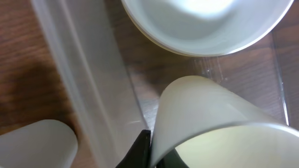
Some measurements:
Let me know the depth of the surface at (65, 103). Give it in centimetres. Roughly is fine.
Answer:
16 cm
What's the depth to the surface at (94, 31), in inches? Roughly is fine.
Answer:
6 in
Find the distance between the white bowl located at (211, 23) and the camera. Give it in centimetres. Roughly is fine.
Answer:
15 cm
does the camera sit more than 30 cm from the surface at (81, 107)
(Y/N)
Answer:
N
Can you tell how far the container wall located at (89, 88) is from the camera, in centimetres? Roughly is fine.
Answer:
16 cm
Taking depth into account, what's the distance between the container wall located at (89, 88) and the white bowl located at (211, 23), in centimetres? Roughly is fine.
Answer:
14 cm
